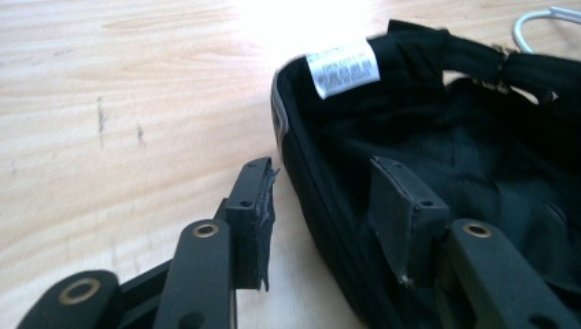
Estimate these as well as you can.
From the viewpoint of this photo, the white care label at (x=344, y=66) is 13 cm away.
Side to side, the width of the white care label at (x=344, y=66) is about 2 cm.
